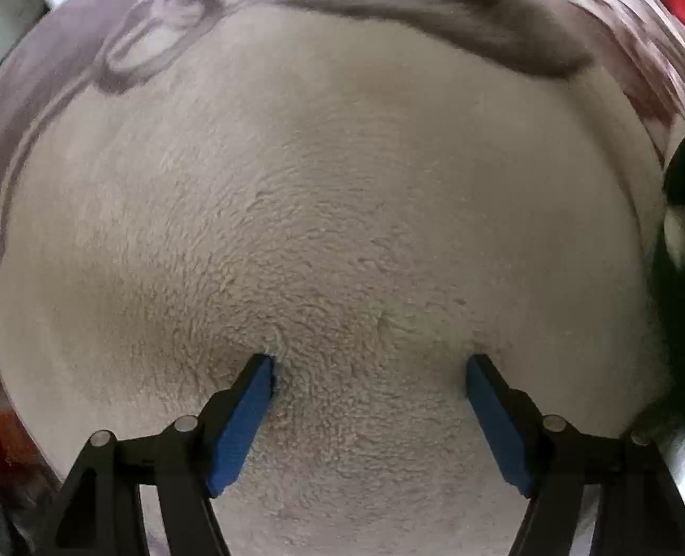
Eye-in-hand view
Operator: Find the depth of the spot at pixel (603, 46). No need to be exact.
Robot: 15 centimetres
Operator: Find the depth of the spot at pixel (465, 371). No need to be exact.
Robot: 12 centimetres
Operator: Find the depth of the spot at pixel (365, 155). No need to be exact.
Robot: 13 centimetres
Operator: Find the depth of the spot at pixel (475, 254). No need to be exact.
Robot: 12 centimetres
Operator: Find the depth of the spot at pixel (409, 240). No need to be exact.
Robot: 12 centimetres
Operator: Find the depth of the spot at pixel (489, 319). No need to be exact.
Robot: 12 centimetres
